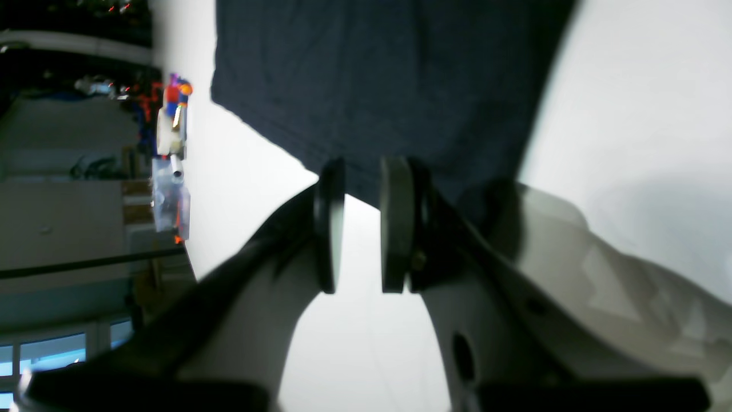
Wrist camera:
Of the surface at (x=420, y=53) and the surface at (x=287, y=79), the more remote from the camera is the surface at (x=287, y=79).
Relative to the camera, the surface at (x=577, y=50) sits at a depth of 10.6 cm.
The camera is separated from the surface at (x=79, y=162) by 310.9 cm.
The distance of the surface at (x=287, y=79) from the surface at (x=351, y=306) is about 20.7 cm.
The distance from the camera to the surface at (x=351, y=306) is 23.8 cm.
